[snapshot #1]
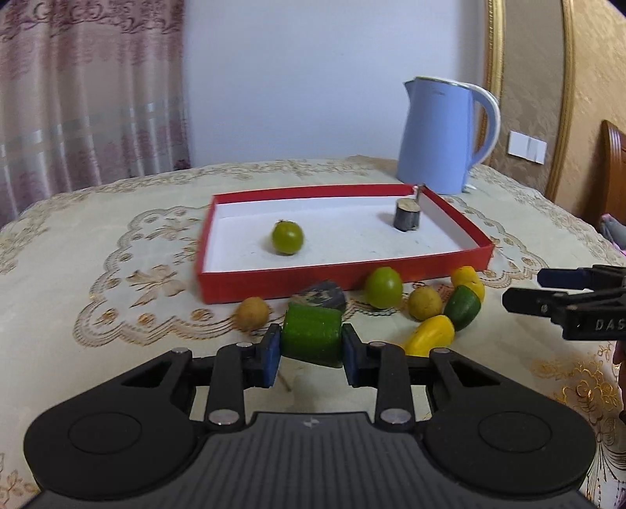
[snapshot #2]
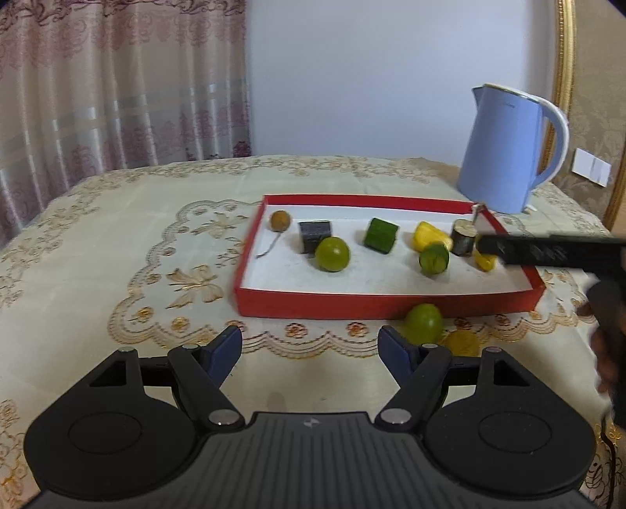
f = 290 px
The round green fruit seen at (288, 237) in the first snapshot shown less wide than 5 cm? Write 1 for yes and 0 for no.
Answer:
1
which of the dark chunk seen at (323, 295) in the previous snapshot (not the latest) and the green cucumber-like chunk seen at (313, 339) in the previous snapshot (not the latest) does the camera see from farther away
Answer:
Farther: the dark chunk
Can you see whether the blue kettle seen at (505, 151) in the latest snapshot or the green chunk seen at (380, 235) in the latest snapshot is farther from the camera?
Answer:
My answer is the blue kettle.
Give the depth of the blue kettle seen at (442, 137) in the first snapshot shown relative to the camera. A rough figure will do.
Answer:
Somewhere near 48 cm.
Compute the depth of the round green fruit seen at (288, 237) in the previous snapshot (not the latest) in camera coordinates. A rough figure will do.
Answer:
It's about 30 cm away.
